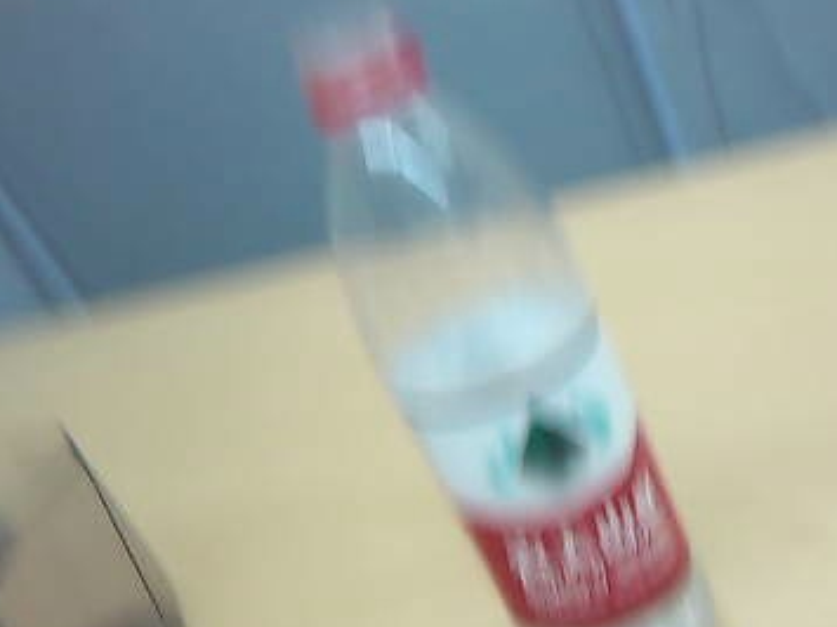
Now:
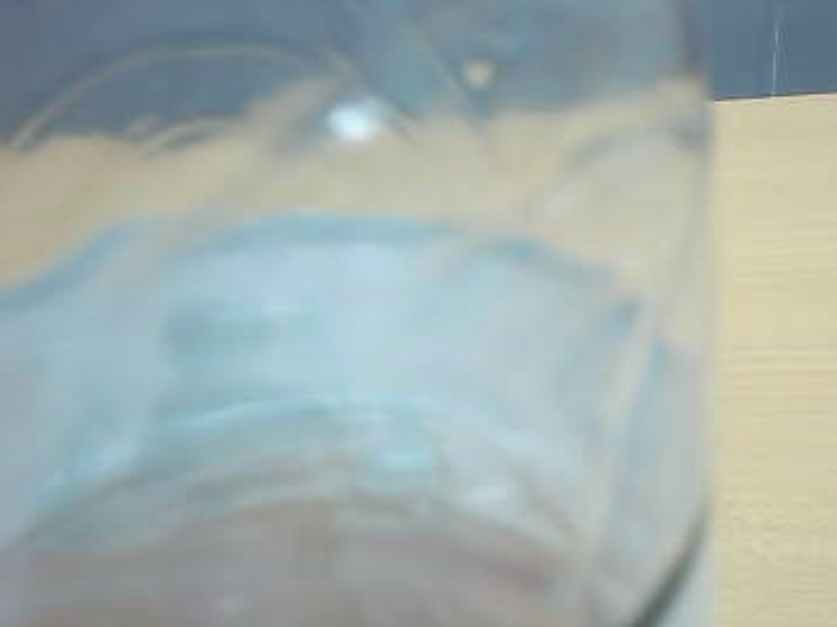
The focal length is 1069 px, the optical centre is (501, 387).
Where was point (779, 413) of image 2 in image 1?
out of view
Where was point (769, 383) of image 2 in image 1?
out of view
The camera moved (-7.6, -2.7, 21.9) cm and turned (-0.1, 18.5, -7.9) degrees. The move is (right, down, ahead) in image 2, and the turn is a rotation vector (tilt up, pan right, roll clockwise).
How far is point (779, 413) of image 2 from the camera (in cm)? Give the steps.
Same point in image 1: out of view, so can't triangulate
Depth by eye ≈ 29.0 cm
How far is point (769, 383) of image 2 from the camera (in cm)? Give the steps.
Same point in image 1: out of view, so can't triangulate
Depth by eye ≈ 30.3 cm
